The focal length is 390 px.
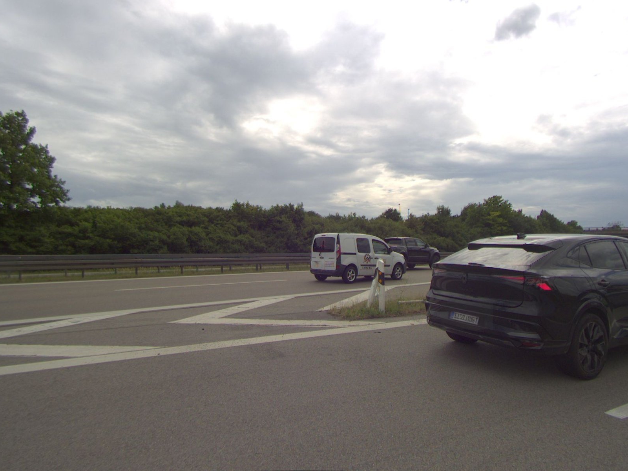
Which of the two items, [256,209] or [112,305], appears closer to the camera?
[112,305]

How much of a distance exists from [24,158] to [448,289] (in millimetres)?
38519

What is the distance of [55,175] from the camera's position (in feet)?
110

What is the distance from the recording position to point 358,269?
565 inches

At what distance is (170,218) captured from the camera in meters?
38.5

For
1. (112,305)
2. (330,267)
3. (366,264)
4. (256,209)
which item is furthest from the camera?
(256,209)

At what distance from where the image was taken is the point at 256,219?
1848 inches

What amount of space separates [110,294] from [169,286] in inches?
76.3

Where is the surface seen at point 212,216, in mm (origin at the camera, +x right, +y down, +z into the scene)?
(-11223, -2008, 42524)

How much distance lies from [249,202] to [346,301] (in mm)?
40044

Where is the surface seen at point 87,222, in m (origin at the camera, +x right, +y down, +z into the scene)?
(-18.83, -1.06, 31.71)

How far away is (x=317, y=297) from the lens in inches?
372

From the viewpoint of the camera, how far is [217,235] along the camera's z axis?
38.5 m

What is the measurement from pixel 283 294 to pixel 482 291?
6737mm

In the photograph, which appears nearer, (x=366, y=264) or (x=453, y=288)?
(x=453, y=288)

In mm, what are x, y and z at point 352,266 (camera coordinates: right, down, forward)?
(1391, 1076, 14109)

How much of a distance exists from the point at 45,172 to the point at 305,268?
2860 cm

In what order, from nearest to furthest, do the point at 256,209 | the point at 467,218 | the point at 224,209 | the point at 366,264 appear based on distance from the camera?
the point at 366,264 → the point at 224,209 → the point at 256,209 → the point at 467,218

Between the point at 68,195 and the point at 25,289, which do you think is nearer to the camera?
the point at 25,289

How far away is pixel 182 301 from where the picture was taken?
8.64 metres

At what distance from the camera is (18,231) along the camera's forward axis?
2953cm

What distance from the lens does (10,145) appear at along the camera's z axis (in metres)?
29.1

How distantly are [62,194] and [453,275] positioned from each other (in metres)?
37.3
